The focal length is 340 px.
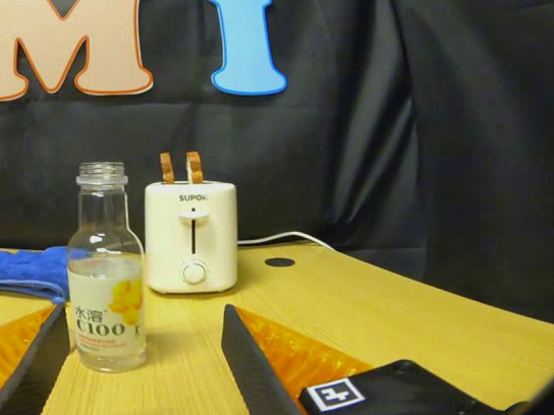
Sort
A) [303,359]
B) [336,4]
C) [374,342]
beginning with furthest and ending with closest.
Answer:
[336,4] → [374,342] → [303,359]

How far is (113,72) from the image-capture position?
20.87 inches

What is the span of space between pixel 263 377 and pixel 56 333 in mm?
88

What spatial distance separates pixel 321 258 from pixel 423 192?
352 mm

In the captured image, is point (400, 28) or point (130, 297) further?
point (400, 28)

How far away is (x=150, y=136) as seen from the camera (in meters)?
0.596

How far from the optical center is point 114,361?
0.771ft

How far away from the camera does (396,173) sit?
2.623ft

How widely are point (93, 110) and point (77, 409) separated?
584 mm

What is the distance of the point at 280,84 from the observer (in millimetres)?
680

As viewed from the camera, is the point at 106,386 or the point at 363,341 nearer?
the point at 106,386

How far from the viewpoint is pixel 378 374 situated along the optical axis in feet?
0.294

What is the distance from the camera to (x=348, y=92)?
0.737m

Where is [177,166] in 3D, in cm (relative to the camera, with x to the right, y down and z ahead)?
(-19.9, -9.5, 63.2)

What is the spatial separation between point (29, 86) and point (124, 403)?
63.9 centimetres

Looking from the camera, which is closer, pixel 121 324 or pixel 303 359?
pixel 303 359

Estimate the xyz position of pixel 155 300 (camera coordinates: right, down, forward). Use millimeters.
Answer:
(-161, 154, 423)

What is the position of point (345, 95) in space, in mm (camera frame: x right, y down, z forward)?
(181, -289, 735)

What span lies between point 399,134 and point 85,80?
2.429 feet

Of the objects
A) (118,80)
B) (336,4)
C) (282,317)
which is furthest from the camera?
(336,4)

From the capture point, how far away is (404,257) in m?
0.832

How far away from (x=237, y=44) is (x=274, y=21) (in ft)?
0.419

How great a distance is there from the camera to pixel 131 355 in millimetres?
246
